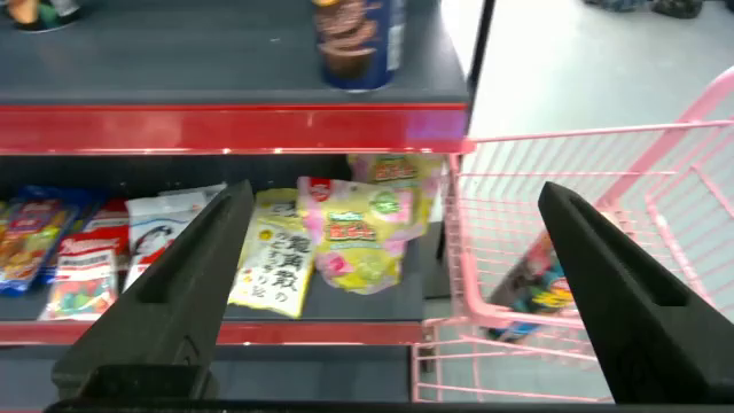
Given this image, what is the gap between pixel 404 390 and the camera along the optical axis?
3.024 ft

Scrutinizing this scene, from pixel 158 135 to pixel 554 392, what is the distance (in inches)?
42.99

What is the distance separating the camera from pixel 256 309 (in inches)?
25.21

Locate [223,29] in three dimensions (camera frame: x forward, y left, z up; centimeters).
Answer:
(42.2, 15.3, 19.2)

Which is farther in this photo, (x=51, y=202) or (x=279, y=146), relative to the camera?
(x=51, y=202)

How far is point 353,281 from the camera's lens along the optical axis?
2.086ft

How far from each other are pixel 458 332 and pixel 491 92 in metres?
1.44

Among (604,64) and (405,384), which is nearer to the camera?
(405,384)

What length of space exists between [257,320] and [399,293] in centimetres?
24.1

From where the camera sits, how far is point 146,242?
690 millimetres

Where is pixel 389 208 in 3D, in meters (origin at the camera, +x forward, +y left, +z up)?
(0.555, -0.039, -0.005)

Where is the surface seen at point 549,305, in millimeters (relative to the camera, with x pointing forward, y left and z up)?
(403, -198, -107)

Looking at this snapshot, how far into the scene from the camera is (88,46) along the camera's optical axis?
0.40m

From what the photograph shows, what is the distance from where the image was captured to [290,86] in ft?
1.05

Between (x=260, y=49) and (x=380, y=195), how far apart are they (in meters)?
0.26

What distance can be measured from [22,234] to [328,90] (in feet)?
2.48

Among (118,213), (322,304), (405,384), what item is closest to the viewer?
(322,304)

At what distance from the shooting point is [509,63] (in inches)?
87.76

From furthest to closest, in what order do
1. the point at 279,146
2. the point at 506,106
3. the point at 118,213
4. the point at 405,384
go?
the point at 506,106
the point at 405,384
the point at 118,213
the point at 279,146

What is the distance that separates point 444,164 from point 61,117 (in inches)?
19.98

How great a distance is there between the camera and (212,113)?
0.32 m

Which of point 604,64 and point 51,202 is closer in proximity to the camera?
point 51,202

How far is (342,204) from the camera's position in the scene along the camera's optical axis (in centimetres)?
57.4
